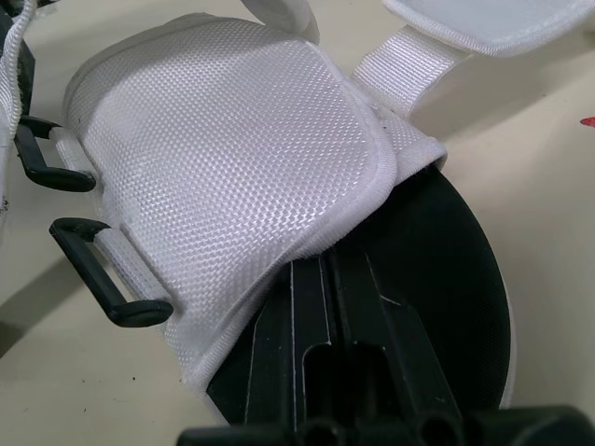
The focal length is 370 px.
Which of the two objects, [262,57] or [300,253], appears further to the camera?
[262,57]

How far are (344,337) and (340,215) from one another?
0.096 feet

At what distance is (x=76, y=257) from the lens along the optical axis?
8.8 cm

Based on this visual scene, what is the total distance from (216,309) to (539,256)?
114 millimetres

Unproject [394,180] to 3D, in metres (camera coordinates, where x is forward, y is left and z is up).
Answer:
(0.089, -0.024, 0.010)

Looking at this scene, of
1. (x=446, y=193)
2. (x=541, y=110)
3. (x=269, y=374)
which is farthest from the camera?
(x=541, y=110)

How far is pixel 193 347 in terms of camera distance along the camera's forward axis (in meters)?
0.086

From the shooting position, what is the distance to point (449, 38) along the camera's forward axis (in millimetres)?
121

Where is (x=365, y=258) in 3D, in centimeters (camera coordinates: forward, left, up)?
(7.9, -1.5, -0.8)

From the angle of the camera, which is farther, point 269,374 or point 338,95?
point 338,95

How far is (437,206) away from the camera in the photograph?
111 millimetres

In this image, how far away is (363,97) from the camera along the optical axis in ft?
0.359

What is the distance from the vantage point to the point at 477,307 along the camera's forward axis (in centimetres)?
9.2

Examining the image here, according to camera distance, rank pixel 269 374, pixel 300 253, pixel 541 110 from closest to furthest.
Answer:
pixel 269 374 < pixel 300 253 < pixel 541 110

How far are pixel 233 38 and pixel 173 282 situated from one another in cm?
8.2

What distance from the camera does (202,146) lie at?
0.326ft

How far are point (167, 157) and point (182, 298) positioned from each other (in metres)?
0.040

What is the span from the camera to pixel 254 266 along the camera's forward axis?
80 millimetres

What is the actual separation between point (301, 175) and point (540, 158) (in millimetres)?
121

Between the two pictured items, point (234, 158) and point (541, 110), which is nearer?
point (234, 158)

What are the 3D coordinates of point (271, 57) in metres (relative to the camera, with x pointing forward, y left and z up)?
(0.116, 0.008, 0.053)

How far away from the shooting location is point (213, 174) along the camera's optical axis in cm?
9.5
